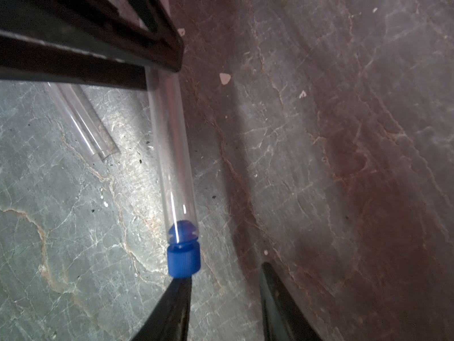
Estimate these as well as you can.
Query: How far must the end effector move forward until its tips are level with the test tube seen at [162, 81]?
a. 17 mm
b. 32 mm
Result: b
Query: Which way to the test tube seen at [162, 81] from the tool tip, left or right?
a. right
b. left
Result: b
